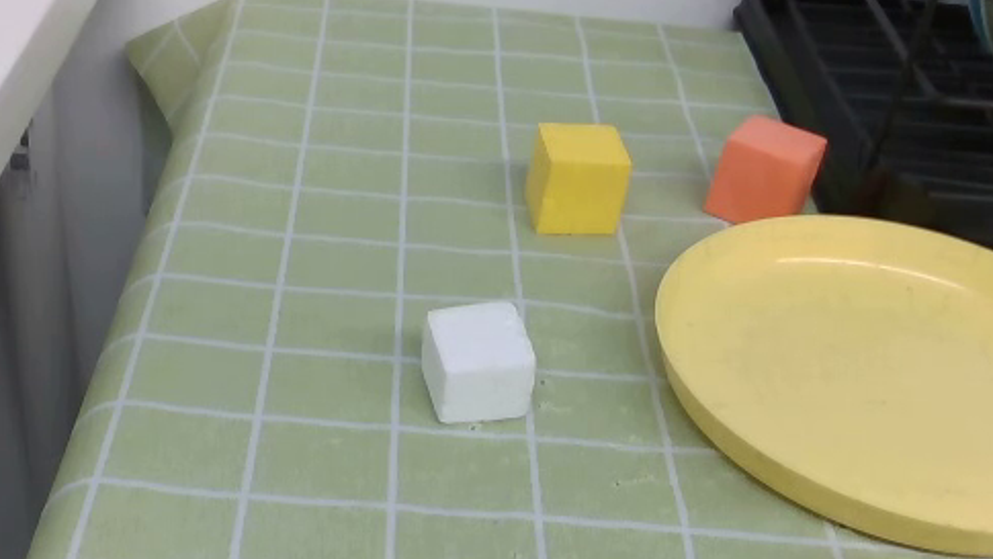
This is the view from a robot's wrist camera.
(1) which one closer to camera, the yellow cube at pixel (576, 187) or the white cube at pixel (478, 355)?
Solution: The nearer to the camera, of the yellow cube at pixel (576, 187) and the white cube at pixel (478, 355), is the white cube.
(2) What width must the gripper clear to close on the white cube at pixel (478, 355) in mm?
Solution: The white cube at pixel (478, 355) is approximately 41 mm in width.
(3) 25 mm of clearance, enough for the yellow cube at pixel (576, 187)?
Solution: no
